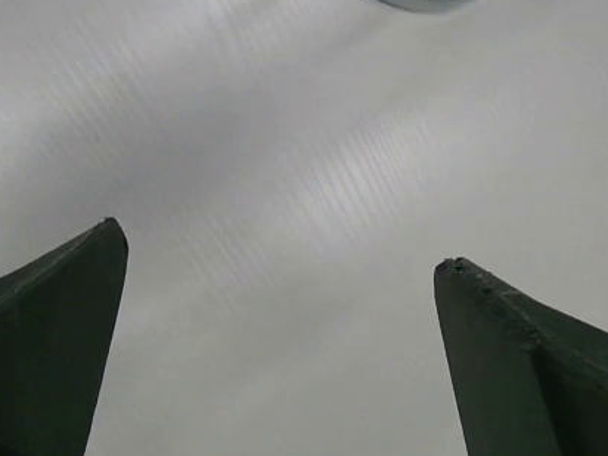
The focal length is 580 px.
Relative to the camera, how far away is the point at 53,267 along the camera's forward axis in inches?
4.74

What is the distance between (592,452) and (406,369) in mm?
256

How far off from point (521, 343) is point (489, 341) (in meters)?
0.016

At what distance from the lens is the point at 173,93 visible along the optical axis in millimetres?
255

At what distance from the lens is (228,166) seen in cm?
26.9

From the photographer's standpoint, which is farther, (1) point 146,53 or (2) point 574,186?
(2) point 574,186

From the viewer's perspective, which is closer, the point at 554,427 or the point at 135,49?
the point at 554,427

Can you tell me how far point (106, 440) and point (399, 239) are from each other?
172 millimetres

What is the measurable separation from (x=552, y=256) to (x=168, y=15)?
263 mm

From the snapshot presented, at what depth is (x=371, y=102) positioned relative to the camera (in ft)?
0.967

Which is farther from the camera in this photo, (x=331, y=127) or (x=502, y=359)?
(x=331, y=127)

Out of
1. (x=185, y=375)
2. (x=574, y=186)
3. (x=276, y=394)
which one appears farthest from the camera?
(x=574, y=186)

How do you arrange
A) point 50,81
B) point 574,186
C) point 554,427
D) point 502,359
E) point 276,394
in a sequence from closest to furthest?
point 554,427 < point 502,359 < point 50,81 < point 276,394 < point 574,186

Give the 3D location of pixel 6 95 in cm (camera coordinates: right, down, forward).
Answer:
(-12.0, -5.4, 22.8)

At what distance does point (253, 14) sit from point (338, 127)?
6.9 centimetres

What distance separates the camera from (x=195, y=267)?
26.8cm

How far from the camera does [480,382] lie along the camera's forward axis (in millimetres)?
116

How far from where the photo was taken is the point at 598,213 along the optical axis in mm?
370

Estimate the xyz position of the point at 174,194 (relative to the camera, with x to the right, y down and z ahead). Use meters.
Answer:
(-0.058, -0.016, 0.260)

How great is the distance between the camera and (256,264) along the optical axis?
0.280 metres

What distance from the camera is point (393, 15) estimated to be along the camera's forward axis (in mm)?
294

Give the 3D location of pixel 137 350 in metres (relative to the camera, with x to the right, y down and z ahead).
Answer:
(-0.075, 0.055, 0.262)

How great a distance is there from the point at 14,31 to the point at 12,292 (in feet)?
0.540
